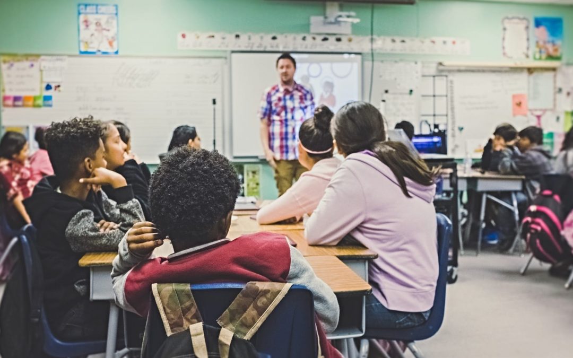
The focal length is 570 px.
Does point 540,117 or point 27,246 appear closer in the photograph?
point 27,246

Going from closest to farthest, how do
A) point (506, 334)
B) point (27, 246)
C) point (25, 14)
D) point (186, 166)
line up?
point (186, 166)
point (27, 246)
point (506, 334)
point (25, 14)

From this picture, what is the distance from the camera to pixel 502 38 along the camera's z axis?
6.67 meters

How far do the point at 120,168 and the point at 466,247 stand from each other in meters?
4.24

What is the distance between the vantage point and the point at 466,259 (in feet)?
17.1

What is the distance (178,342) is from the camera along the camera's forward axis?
3.33 ft

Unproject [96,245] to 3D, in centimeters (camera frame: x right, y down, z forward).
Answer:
(-64, 22, 192)

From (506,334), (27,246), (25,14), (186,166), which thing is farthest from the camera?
(25,14)

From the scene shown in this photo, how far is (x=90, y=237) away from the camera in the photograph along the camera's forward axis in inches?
74.6

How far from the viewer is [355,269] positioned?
1970 mm

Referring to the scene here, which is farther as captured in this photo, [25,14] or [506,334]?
[25,14]

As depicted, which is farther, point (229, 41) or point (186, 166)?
point (229, 41)

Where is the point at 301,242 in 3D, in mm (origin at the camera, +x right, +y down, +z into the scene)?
(55, 242, 2154)

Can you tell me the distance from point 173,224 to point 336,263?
29.7 inches

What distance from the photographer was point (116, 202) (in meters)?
2.12

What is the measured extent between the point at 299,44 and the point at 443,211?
2.64 m

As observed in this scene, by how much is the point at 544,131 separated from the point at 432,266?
5.54 meters

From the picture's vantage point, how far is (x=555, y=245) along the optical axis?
13.6ft

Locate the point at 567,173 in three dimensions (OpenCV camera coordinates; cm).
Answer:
(206, -4, 416)

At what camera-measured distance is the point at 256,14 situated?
19.9 ft

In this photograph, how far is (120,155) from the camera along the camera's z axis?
8.06 feet

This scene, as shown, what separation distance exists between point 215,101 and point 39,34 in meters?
1.92

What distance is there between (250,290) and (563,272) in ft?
14.0
